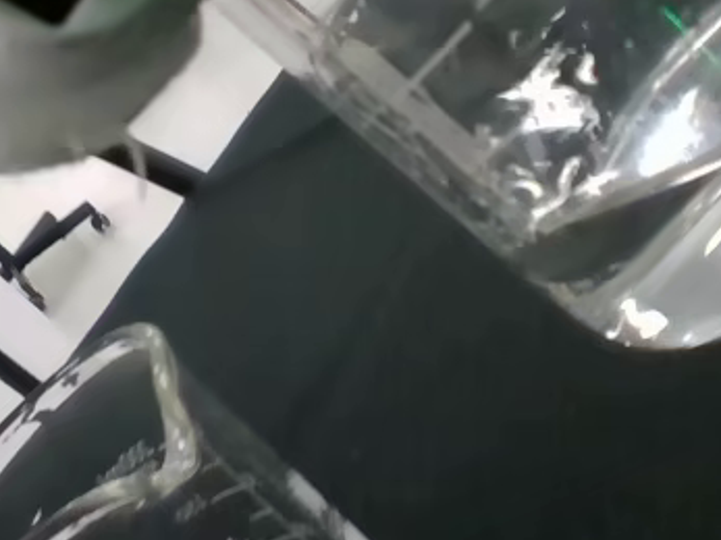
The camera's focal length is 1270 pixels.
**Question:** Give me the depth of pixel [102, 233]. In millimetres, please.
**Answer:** 2289 millimetres

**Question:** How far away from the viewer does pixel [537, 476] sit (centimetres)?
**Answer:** 29.8 centimetres

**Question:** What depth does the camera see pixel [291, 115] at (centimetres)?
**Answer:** 65.9 centimetres

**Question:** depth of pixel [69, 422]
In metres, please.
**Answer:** 0.247 metres

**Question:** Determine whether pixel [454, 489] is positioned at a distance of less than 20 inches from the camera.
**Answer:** Yes

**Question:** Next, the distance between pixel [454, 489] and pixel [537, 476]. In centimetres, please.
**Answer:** 2.7 centimetres

